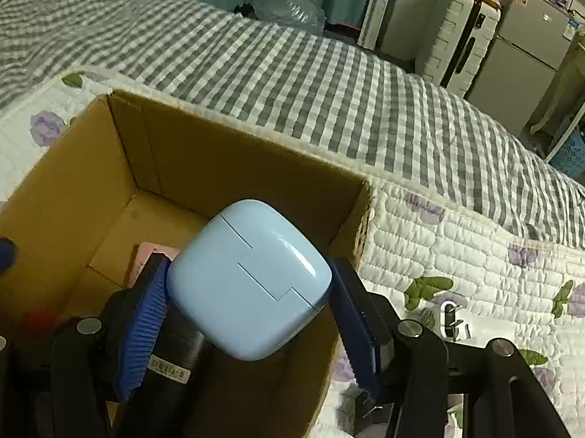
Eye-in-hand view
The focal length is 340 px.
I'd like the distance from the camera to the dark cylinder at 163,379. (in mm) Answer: The depth of the dark cylinder at 163,379 is 184 mm.
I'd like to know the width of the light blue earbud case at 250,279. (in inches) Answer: A grasp on the light blue earbud case at 250,279 requires a jaw opening of about 1.8 in.
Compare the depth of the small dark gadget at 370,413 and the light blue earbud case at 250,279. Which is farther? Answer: Of the small dark gadget at 370,413 and the light blue earbud case at 250,279, the one farther from the camera is the small dark gadget.
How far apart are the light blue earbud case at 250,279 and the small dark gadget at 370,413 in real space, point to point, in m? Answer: The Euclidean distance from the light blue earbud case at 250,279 to the small dark gadget at 370,413 measures 0.176 m.
